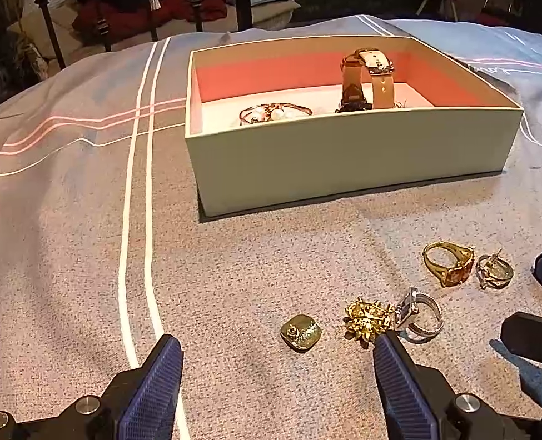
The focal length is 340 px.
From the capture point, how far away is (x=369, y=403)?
10.1 centimetres

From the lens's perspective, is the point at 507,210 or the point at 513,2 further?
the point at 513,2

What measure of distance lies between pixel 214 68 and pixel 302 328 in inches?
8.77

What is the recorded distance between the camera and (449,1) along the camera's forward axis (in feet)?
7.14

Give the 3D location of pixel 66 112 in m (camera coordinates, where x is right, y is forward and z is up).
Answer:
(-0.186, 0.262, 0.102)

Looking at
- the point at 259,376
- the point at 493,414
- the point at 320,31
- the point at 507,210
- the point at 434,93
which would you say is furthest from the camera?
the point at 320,31

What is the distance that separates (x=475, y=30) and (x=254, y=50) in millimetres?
462

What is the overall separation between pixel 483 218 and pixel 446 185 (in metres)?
0.03

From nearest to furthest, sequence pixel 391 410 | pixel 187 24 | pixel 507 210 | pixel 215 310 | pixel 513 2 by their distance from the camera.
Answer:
pixel 391 410
pixel 215 310
pixel 507 210
pixel 187 24
pixel 513 2

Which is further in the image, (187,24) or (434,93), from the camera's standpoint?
(187,24)

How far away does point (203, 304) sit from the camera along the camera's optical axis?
135 mm

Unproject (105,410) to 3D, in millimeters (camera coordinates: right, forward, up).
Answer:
(-41, 66, -45)

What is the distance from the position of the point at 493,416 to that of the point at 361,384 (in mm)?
54

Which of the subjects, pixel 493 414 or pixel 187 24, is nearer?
pixel 493 414

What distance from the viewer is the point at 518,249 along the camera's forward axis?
0.469ft

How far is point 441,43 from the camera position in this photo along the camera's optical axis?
0.37 metres

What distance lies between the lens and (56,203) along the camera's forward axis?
7.20 inches

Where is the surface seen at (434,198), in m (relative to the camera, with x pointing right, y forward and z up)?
(0.091, 0.175, 0.013)

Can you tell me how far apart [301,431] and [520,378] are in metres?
0.09

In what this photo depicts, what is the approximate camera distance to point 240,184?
16.7 cm

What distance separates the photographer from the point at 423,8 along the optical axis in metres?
2.33

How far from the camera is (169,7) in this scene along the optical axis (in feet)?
3.60

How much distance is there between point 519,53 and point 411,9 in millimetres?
2678
